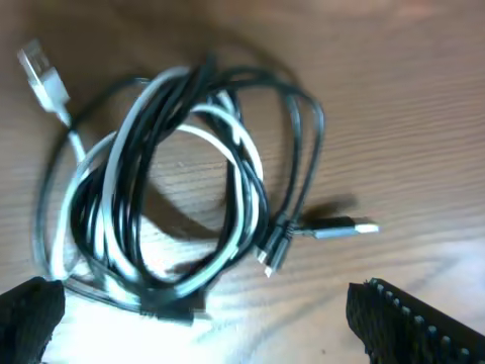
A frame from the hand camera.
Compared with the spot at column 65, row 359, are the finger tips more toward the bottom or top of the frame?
Top
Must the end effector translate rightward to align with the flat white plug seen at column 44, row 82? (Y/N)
N
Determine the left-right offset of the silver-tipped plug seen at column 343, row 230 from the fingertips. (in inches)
Right: 3.5 in
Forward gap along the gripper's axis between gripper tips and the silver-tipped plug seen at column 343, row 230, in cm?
11.0 cm
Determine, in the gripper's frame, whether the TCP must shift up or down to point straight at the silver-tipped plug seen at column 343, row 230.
Down
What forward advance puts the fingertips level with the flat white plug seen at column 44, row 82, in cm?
9.1 cm
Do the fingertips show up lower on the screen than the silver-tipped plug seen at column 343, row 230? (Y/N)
Y
